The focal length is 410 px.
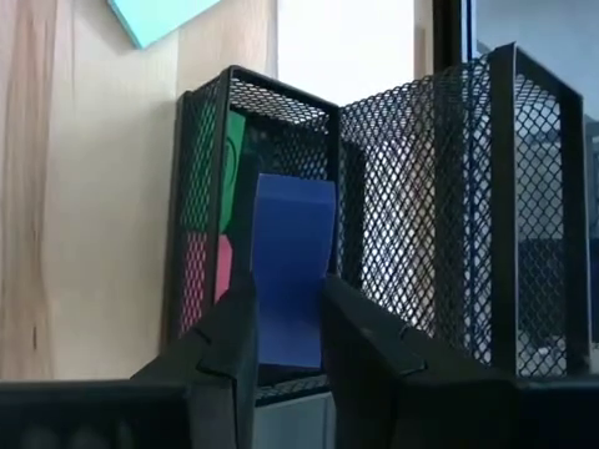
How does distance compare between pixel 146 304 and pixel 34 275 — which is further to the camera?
pixel 146 304

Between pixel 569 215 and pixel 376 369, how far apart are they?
113 mm

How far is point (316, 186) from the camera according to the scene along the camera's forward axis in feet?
0.342

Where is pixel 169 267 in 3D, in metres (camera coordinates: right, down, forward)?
(-0.050, 0.016, 0.150)

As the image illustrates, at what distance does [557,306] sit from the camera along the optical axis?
0.148 metres

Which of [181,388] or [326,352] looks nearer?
[181,388]

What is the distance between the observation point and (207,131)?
0.435 ft

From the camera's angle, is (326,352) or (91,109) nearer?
(326,352)

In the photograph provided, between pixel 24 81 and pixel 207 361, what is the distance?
0.114 meters

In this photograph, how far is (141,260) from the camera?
0.143 m

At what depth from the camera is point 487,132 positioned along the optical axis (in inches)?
4.67

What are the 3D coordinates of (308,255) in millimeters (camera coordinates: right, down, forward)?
(2, 8, 101)

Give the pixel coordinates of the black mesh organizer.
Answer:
(384, 187)

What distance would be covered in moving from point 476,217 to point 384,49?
0.518ft

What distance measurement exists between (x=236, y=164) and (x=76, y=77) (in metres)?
0.065

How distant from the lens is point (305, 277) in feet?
0.335

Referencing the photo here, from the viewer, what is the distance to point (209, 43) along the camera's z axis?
0.165 meters

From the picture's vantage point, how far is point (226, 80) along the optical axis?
125 millimetres
